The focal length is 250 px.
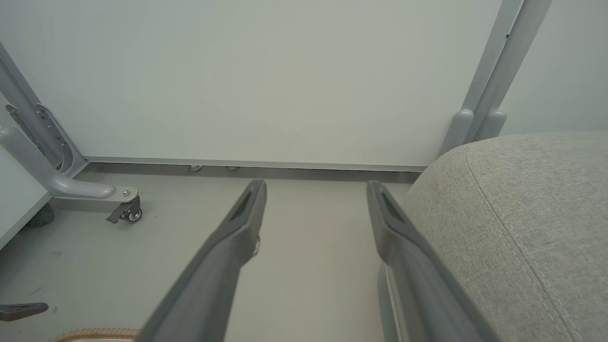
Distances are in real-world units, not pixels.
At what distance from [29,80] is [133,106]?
23.4cm

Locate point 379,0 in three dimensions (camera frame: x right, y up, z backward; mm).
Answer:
(119, 269, -387)

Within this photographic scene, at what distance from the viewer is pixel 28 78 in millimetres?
520

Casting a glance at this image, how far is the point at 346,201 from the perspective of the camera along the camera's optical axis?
2.064ft

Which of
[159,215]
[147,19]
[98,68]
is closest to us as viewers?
[147,19]

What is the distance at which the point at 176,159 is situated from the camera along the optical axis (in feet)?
2.132

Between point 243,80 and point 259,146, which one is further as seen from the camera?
point 259,146

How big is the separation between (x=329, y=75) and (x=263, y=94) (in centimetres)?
13.8

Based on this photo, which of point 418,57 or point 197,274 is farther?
point 418,57

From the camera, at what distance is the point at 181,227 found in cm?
58.7

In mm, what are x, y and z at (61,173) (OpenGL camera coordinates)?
(-556, -5, -565)

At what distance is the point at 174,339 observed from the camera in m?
0.054

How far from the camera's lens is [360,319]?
0.433 metres

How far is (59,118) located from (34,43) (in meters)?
0.183

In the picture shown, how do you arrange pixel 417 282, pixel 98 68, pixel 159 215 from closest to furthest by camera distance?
pixel 417 282 → pixel 98 68 → pixel 159 215

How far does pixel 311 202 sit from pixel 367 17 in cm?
40.9

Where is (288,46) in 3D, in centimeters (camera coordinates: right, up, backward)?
(-2.8, 22.2, -44.6)

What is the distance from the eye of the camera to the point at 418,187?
310 millimetres

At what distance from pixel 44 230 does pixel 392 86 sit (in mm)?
863

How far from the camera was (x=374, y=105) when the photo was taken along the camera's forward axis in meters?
0.508

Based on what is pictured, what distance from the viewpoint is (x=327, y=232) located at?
1.852 ft

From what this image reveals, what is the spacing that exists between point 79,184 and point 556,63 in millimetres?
994

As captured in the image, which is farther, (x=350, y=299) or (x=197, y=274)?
(x=350, y=299)
